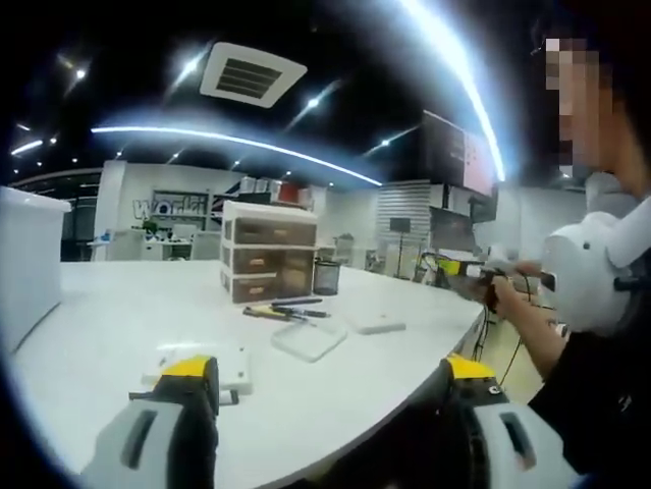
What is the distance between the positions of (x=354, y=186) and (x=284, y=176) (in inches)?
76.42

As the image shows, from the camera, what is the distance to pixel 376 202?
5157 mm

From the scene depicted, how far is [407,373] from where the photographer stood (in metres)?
0.247

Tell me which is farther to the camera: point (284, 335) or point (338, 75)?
point (338, 75)

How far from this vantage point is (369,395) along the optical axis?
0.666 feet

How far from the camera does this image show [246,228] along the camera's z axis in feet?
1.527

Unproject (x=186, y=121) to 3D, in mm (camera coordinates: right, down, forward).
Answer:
(-2245, -2042, 2531)

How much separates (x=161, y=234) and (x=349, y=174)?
14.034 ft

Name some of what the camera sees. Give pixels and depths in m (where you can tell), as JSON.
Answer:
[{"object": "white flat box", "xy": [233, 364], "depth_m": 0.219}, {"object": "white eraser-like block", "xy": [378, 323], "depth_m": 0.407}, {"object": "black mesh pen cup", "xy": [326, 276]}, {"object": "clear flat lid", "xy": [309, 339]}, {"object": "white bench", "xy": [121, 316]}]

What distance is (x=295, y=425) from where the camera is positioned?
0.150 m

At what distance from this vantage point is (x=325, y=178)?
5800mm

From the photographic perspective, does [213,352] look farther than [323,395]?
Yes

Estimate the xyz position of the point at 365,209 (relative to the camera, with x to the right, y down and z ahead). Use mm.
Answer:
(1003, -897, 5345)

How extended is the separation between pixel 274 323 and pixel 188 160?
17.692ft

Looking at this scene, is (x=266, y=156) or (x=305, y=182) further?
(x=305, y=182)

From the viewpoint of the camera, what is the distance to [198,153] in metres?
3.901

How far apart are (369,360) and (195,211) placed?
5.325 metres

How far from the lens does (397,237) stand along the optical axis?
4713mm
